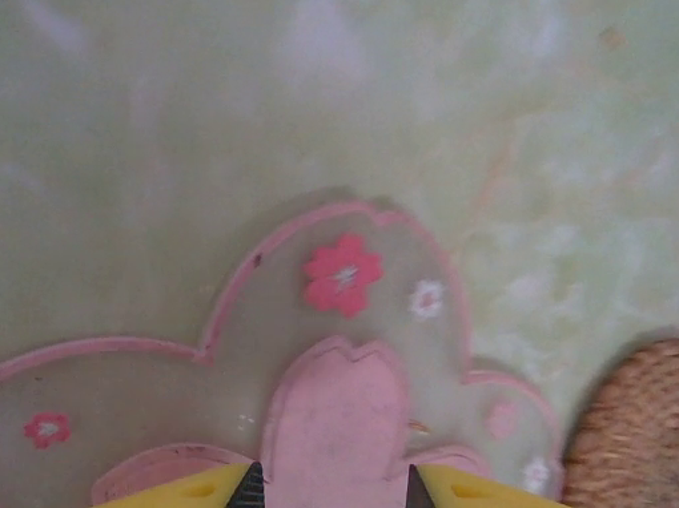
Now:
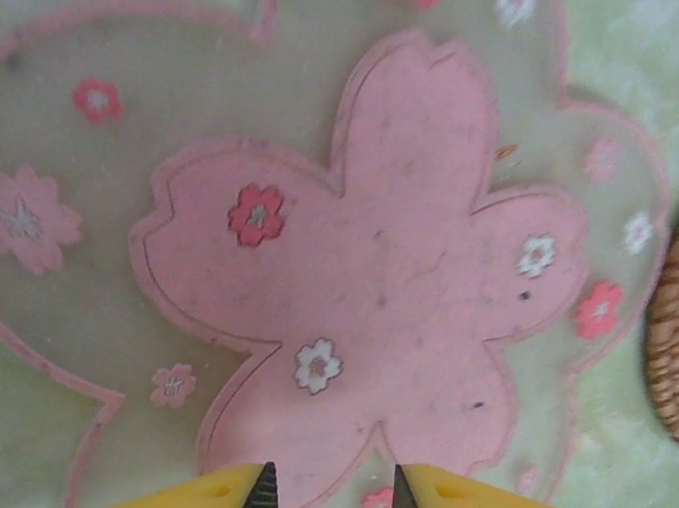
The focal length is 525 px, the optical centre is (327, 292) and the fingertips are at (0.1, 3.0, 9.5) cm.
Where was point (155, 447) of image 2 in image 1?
out of view
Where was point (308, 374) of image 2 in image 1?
out of view
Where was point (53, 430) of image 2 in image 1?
out of view
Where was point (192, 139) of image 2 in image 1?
[134, 452]
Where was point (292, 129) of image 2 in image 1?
[227, 432]
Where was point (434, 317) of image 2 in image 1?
out of view
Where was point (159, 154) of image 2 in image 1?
[100, 469]
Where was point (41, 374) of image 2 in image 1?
out of view
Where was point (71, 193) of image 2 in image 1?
out of view
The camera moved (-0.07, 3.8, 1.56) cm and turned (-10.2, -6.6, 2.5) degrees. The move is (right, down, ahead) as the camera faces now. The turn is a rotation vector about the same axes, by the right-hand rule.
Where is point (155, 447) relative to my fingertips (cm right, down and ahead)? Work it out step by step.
Same point in image 1: out of view, so can't triangulate
Depth by eye ~ 9.6 cm
Right of the camera = (x - centre x) * depth / focal length = (155 - 327) * 9.6 / 525 = -3.1 cm
Down from the camera = (y - centre y) * depth / focal length = (447 - 292) * 9.6 / 525 = 2.8 cm
Offset = (right, down, depth) - fingertips = (-3.1, 2.8, 9.6) - (0.1, 3.0, 9.5) = (-3.2, -0.2, 0.1) cm
Would closing now pinch that exact spot? maybe
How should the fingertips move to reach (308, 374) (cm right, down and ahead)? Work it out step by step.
Same point in image 1: out of view, so can't triangulate
Depth by eye ~ 10.5 cm
Right of the camera = (x - centre x) * depth / focal length = (308 - 327) * 10.5 / 525 = -0.4 cm
Down from the camera = (y - centre y) * depth / focal length = (374 - 292) * 10.5 / 525 = 1.6 cm
Offset = (right, down, depth) - fingertips = (-0.4, 1.6, 10.5) - (0.1, 3.0, 9.5) = (-0.5, -1.4, 1.0) cm
Would closing now pinch that exact spot? maybe
